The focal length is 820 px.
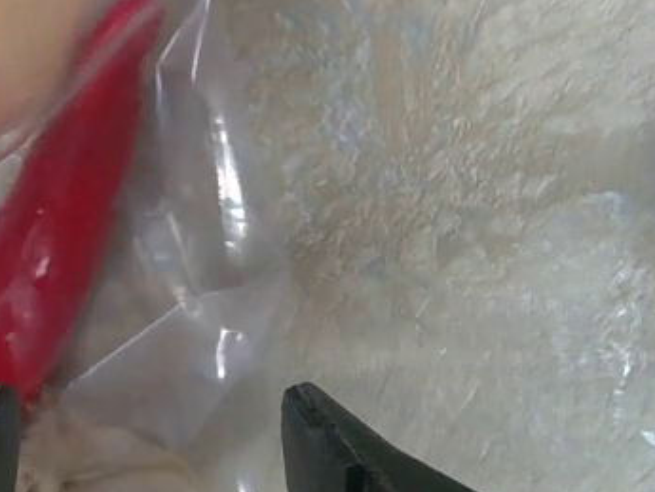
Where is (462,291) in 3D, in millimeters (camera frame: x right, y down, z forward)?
(24, 9, 163)

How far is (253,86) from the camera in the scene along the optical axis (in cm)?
15.6

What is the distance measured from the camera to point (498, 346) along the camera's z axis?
165 mm

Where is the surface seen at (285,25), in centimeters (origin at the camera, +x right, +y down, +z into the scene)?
(-0.8, -4.0, 15.3)

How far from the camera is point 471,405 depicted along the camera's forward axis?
0.553ft

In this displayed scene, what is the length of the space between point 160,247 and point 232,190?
19 millimetres

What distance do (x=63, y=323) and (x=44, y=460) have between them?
37 millimetres

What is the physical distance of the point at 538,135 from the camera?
0.155 meters

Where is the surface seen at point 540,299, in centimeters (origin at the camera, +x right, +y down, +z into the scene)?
(3.8, 1.0, 16.2)

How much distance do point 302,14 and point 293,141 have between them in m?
0.023

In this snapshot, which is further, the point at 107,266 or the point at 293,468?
the point at 107,266

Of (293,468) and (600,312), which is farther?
(600,312)

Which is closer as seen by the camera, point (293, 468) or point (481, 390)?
point (293, 468)

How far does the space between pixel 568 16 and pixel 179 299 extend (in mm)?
87

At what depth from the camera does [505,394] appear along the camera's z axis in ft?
0.549

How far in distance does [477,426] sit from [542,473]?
16mm

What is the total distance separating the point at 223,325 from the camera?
0.169m

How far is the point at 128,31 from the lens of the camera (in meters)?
0.151

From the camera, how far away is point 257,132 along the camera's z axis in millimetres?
159

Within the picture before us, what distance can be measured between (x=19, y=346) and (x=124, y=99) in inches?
2.08

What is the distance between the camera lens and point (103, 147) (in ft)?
0.503
